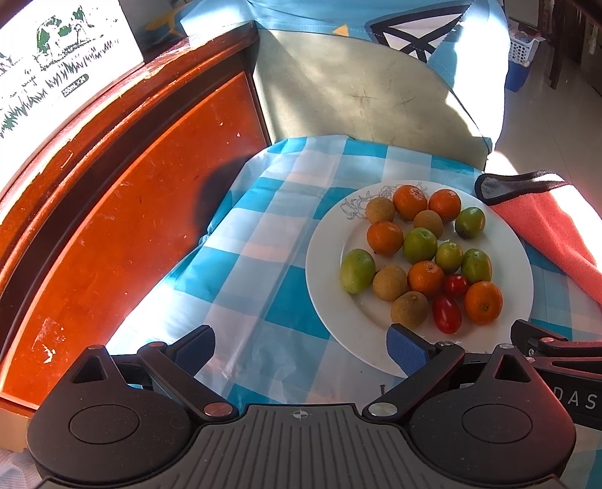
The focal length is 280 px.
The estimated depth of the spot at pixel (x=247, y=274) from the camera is 25.7 centimeters.
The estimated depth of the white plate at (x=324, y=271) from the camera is 23.0 centimeters.
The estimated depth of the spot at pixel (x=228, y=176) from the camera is 32.7 centimeters.
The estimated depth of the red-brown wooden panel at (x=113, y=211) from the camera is 19.3 centimeters.
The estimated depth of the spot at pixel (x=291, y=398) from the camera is 18.6 centimeters.
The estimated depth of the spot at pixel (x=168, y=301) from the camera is 25.4 centimeters.
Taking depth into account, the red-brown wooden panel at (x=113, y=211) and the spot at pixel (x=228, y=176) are 16.2 centimeters apart.
